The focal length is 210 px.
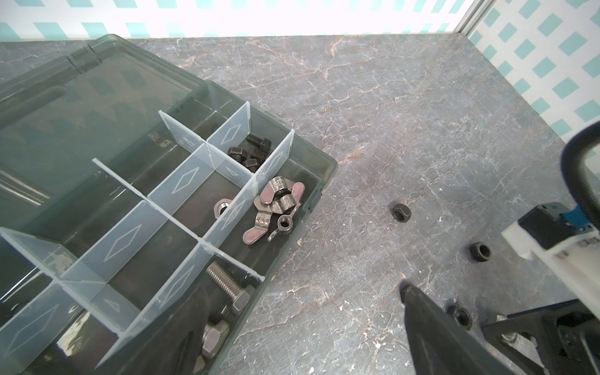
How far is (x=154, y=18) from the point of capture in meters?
0.369

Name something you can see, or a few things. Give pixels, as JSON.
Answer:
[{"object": "containers", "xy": [318, 181]}]

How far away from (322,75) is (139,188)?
0.327 meters

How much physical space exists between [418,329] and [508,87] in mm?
631

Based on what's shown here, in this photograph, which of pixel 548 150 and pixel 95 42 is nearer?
pixel 95 42

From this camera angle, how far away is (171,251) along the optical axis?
22.0 cm

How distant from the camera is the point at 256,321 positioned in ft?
0.678

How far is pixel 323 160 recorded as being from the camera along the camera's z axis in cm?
25.5

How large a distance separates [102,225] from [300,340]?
0.232m

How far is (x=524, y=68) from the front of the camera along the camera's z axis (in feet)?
1.620

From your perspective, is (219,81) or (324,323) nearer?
(324,323)

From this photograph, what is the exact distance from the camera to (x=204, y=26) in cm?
40.0

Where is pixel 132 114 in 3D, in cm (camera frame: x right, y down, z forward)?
(-23.4, -8.4, 28.3)

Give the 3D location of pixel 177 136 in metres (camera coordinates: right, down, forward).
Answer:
(-0.152, -0.050, 0.251)

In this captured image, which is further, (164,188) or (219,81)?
(219,81)

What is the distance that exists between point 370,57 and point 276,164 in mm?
333

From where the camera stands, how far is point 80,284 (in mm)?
162

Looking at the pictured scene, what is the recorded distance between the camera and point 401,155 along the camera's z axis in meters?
0.334
